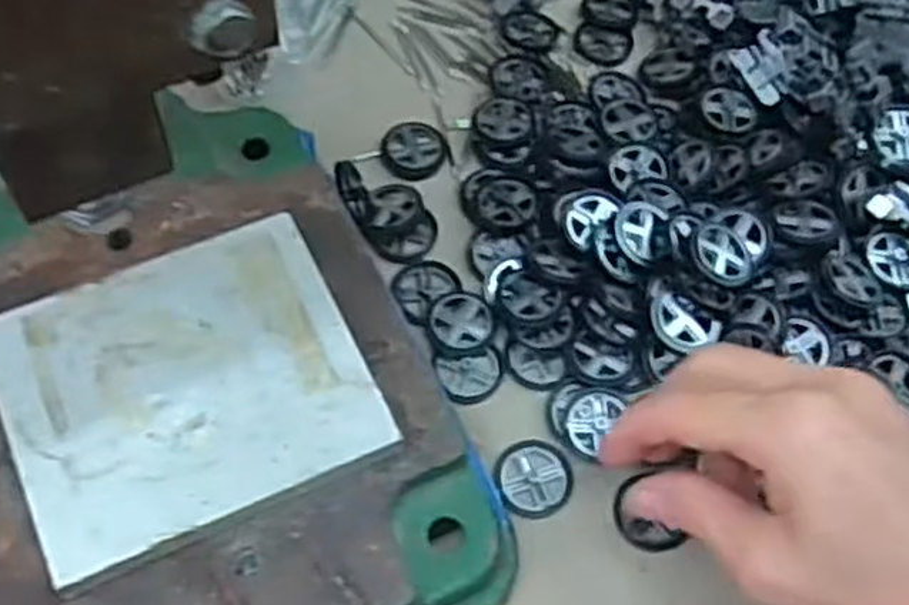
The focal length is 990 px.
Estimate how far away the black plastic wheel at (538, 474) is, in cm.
35.2
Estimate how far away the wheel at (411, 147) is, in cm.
42.6
